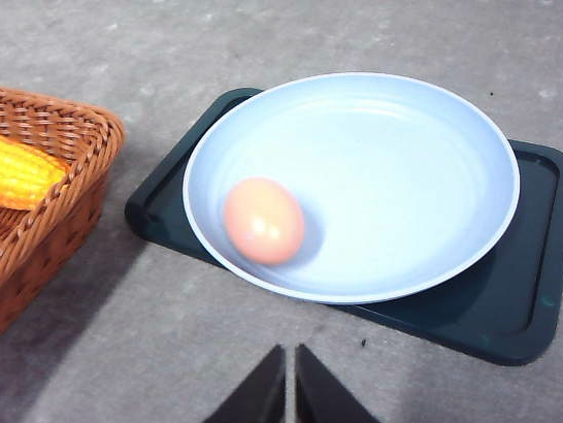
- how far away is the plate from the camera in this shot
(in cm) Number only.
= 30.4
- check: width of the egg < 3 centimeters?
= No.
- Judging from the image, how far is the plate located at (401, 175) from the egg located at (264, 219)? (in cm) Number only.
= 10.8
